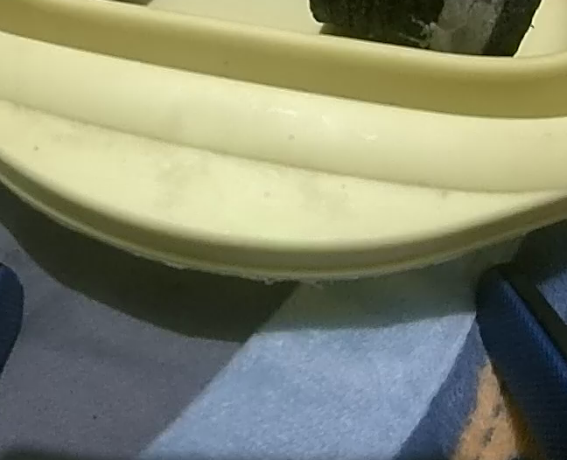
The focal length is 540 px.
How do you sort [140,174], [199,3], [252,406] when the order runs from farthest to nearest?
[199,3]
[252,406]
[140,174]

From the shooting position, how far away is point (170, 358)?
0.10m

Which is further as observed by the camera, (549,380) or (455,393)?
(455,393)

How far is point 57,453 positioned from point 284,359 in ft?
0.16

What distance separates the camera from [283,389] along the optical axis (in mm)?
103

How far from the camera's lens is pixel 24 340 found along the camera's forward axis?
0.10 m

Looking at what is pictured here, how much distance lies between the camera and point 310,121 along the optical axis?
6.9 cm

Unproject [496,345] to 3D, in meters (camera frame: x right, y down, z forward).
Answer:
(0.043, 0.025, 0.104)

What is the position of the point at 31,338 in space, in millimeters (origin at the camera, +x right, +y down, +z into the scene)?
(-51, 24, 104)

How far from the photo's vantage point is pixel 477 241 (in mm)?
78

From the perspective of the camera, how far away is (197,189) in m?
0.07

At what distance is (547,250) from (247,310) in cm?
7.0

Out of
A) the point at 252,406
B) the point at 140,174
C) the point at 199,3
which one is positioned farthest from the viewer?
the point at 199,3

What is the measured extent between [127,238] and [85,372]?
4.4 centimetres

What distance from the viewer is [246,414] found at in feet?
0.33

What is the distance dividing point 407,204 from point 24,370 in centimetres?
8.1

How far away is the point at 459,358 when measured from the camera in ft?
0.35

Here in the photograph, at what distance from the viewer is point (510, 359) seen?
9.8cm

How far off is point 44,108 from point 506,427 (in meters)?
0.10

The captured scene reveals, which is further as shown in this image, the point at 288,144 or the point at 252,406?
the point at 252,406

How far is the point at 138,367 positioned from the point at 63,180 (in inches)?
1.91

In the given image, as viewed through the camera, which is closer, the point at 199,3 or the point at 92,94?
the point at 92,94

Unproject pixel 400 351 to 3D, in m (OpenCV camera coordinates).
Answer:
(0.024, 0.025, 0.107)
